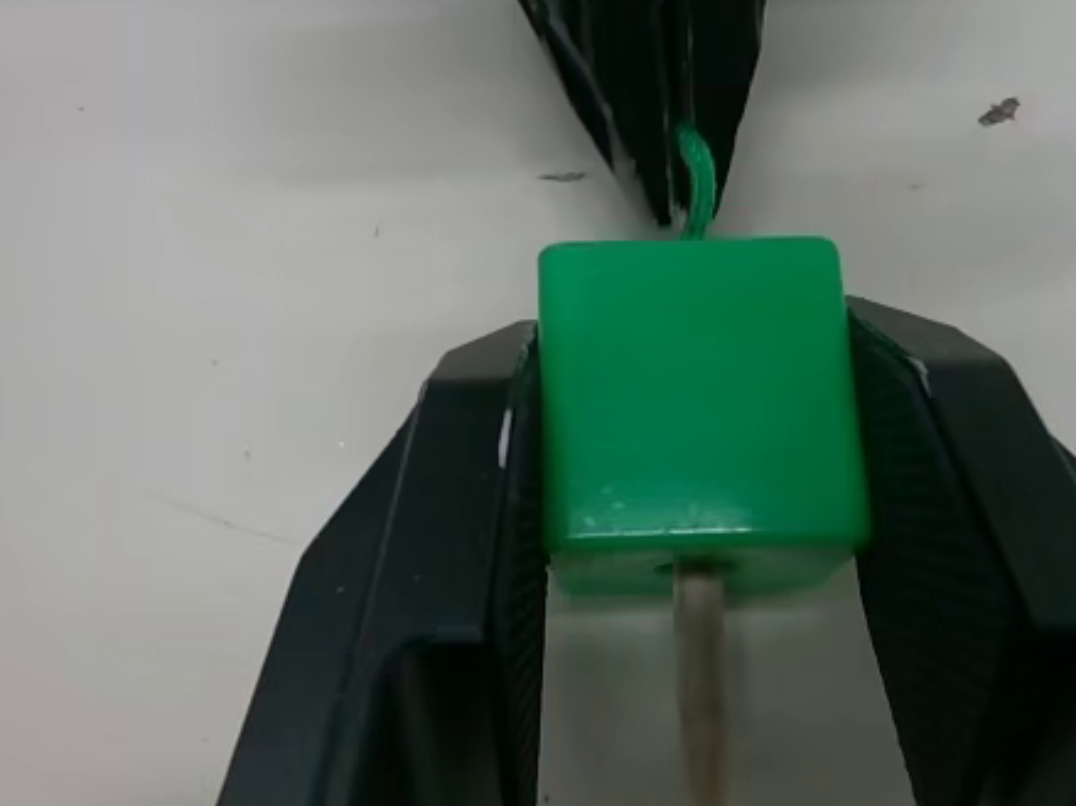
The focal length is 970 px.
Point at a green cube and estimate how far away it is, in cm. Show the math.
Location: (698, 409)
Edge pixels: (697, 239), (707, 556)
Apparent size = sqrt((707 - 697)^2 + (556 - 239)^2) = 317 px
Actual size ≈ 2.8 cm
Depth = focal length * actual size / apparent size = 970 * 2.8 / 317 = 8.6 cm
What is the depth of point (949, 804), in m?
0.068
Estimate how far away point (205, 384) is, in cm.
10.8
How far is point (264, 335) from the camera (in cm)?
11.0
